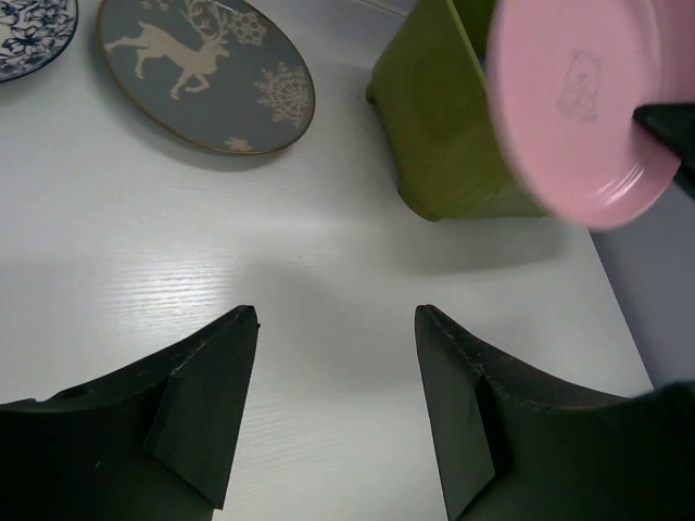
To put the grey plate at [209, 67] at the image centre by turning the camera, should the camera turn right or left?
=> Left
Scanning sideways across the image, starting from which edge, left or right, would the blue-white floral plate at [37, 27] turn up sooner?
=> Left
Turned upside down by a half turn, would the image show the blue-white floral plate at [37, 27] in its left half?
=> No
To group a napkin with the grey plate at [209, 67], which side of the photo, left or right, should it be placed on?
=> Left
